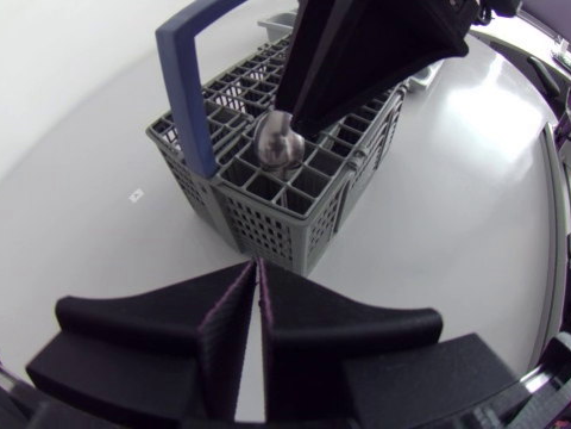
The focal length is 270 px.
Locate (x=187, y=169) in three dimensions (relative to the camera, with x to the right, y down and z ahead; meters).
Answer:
(-0.068, -0.030, 0.176)

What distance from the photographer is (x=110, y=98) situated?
0.436 meters

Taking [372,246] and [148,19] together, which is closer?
[372,246]

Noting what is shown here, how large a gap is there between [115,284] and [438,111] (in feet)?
1.656

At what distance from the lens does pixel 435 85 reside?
0.405 m

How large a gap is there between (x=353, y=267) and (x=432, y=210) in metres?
0.117

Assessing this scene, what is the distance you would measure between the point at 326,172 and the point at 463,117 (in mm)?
355

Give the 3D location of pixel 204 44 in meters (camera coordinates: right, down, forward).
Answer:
(-0.189, -0.399, 0.525)

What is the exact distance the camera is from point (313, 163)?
6.63 inches

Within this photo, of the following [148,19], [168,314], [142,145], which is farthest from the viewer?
[148,19]

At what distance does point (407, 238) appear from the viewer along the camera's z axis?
0.842 ft

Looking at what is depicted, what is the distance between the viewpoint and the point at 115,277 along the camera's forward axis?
0.801ft

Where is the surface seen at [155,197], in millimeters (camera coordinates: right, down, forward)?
(-156, -19, 297)

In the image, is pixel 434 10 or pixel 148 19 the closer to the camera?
pixel 434 10

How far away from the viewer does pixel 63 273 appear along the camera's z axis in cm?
24.4

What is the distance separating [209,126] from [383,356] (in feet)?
0.600

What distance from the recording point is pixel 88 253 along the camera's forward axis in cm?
25.8

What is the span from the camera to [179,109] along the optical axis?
0.120 metres

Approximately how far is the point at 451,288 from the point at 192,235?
0.271m

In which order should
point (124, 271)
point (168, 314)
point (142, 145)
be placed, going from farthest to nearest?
point (142, 145)
point (124, 271)
point (168, 314)

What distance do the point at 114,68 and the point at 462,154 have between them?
0.727 meters

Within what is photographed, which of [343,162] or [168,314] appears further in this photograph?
[343,162]

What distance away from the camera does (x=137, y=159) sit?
0.333 m
